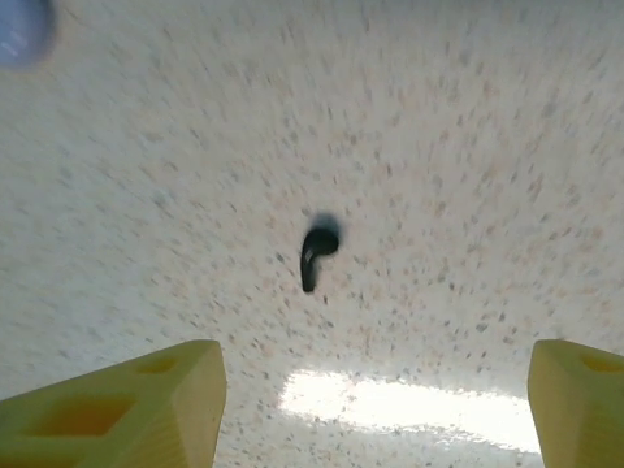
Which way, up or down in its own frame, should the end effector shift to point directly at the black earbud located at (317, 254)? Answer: You'd move down.
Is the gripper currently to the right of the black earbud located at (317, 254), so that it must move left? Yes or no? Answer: yes
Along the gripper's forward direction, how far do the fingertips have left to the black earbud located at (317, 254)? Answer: It's 12.0 centimeters.
